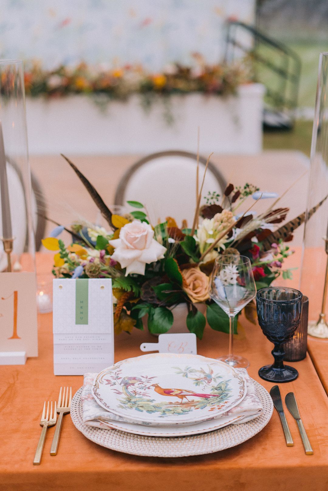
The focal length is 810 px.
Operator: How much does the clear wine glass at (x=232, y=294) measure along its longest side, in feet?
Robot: 0.7 ft
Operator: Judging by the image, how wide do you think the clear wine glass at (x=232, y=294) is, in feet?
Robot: 0.3 ft
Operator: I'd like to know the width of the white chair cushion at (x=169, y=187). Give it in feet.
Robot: 1.0 ft
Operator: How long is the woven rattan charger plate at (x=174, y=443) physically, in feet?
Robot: 1.0 ft
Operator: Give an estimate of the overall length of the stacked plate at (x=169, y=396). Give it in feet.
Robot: 1.0 ft
